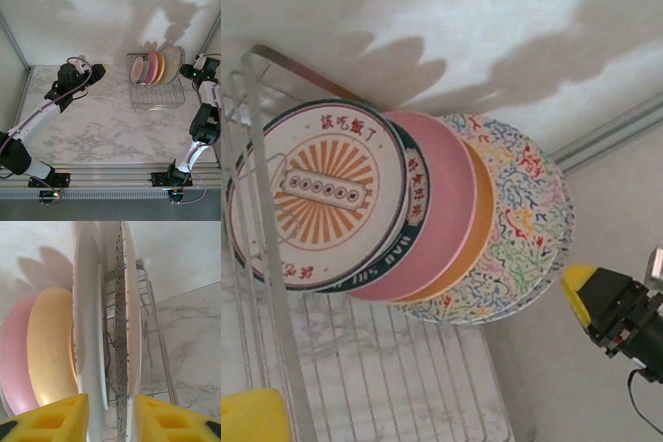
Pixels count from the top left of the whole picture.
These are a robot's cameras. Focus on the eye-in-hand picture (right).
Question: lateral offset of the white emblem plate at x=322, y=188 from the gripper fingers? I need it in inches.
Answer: left: 5.6

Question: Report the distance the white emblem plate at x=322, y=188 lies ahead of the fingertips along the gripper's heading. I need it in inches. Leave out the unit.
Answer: 13.9

